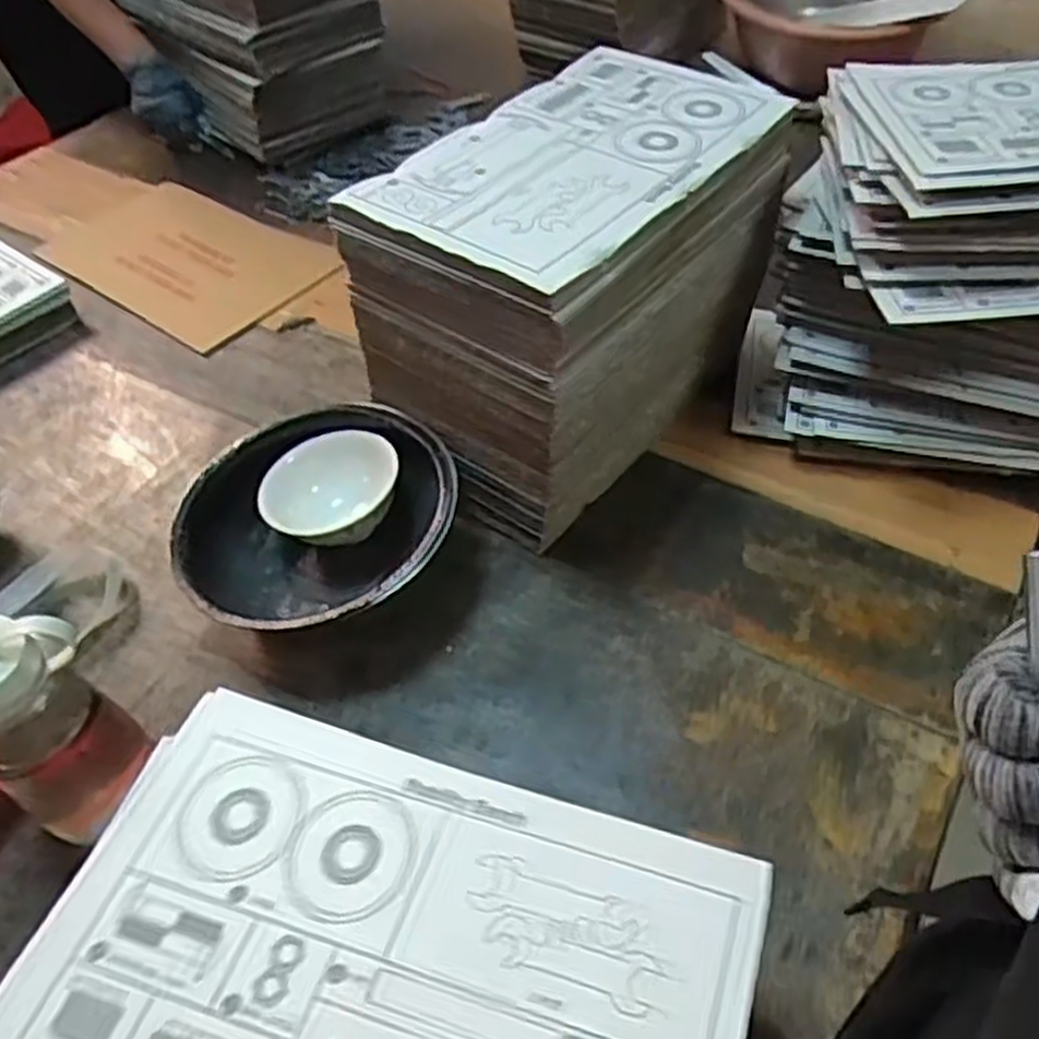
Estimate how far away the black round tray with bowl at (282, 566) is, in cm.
80.3
